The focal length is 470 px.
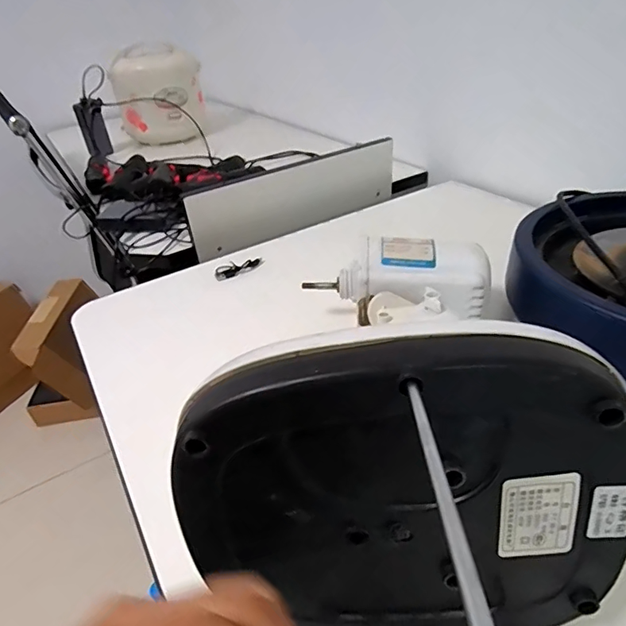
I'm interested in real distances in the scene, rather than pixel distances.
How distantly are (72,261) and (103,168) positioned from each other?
0.97m

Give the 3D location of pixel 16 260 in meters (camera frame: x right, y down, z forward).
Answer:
(-1.086, -0.193, 1.706)

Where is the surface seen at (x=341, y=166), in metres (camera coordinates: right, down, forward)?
(0.049, -0.250, 0.795)

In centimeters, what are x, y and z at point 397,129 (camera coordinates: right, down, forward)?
(30.2, -65.8, 166.5)

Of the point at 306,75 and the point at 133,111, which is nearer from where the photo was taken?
the point at 133,111

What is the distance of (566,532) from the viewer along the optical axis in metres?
0.23

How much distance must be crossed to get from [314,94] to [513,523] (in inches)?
60.83

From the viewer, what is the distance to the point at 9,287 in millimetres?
1479

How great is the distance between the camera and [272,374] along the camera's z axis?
0.677 ft

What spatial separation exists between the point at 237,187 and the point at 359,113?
107.3 centimetres

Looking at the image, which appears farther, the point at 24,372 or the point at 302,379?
the point at 24,372

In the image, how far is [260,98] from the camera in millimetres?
1478

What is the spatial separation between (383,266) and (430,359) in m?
0.27

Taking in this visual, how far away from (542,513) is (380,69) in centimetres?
156.8

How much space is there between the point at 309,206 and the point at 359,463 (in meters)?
0.67

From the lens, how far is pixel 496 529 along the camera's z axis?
225 millimetres

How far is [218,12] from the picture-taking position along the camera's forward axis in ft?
3.91

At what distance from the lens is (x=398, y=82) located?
156.6 cm

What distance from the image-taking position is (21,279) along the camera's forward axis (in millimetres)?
1786

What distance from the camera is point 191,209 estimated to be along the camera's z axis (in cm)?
68.9

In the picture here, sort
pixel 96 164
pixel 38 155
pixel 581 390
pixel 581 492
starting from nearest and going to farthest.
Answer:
pixel 581 390
pixel 581 492
pixel 96 164
pixel 38 155

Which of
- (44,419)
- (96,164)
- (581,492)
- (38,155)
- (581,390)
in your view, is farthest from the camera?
(44,419)

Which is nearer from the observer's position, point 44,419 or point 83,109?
point 83,109
